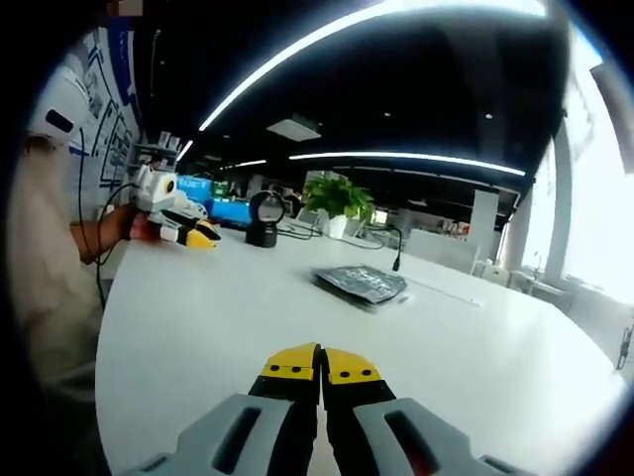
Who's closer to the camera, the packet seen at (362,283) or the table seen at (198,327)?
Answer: table
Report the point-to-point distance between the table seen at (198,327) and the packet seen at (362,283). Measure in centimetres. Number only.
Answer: 25
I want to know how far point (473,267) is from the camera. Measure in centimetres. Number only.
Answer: 91
